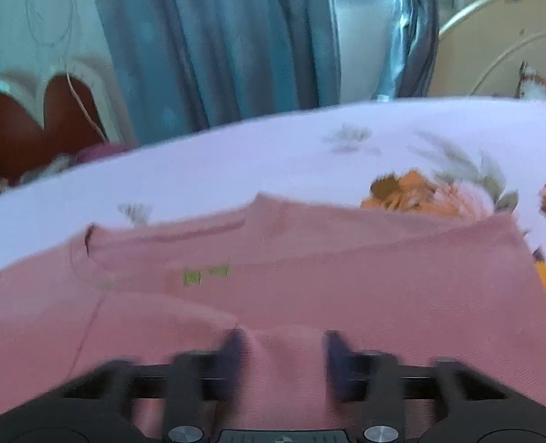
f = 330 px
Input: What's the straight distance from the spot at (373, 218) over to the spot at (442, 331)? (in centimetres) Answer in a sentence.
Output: The straight-line distance between the spot at (373, 218) and the spot at (442, 331) is 10.2 cm.
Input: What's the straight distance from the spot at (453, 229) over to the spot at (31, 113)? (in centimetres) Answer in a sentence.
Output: The straight-line distance between the spot at (453, 229) and the spot at (31, 113) is 174.1 cm.
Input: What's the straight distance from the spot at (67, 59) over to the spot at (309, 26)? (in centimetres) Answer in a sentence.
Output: The straight-line distance between the spot at (67, 59) and the spot at (309, 26) is 103.4 cm.
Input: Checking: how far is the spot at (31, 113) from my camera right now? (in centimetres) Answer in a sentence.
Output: The spot at (31, 113) appears at a camera distance of 123.6 cm.
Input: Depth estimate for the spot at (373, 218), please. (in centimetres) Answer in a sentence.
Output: The range from the camera to the spot at (373, 218) is 23.2 cm.
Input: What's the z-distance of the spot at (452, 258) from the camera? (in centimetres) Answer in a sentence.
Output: In camera coordinates, the spot at (452, 258) has a depth of 18.6 cm.
